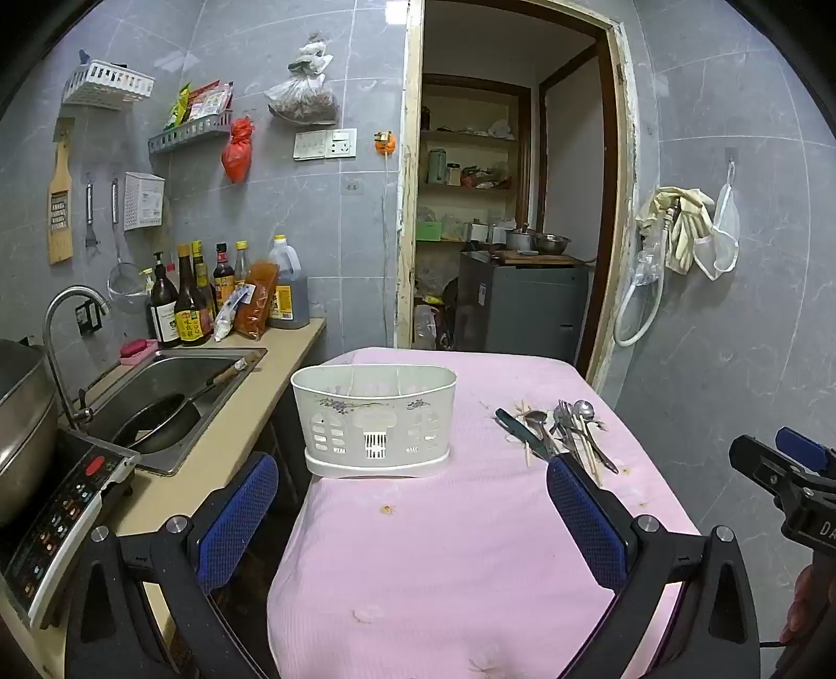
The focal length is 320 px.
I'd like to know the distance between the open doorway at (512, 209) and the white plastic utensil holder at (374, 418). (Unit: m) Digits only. 2.098
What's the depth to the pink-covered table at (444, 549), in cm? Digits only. 28.7
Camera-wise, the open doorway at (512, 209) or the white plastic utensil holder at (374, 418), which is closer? white plastic utensil holder
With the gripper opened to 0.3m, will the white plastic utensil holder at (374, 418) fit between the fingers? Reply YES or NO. YES.
